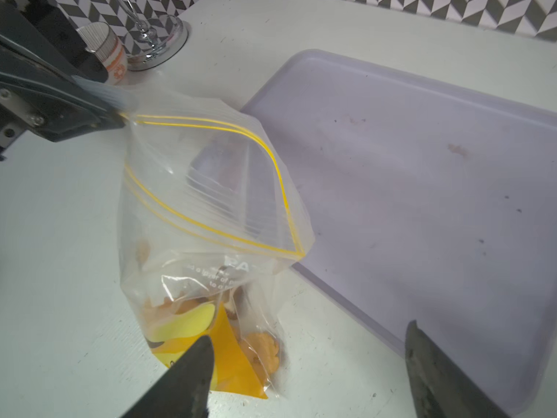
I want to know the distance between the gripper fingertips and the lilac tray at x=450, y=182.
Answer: Around 0.24 meters, I'd say.
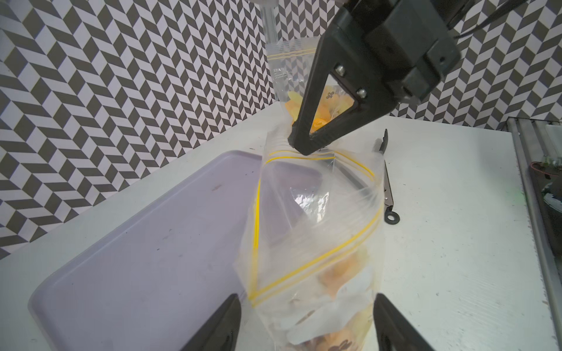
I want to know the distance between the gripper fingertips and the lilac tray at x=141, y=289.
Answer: Around 0.27 meters, I'd say.
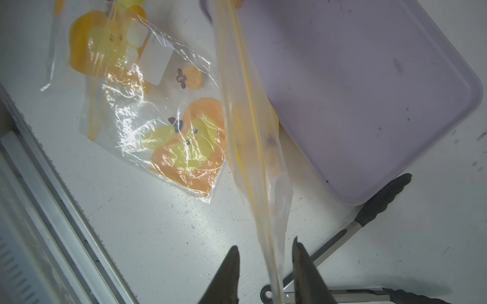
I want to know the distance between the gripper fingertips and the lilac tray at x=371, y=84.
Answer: Around 0.30 meters, I'd say.
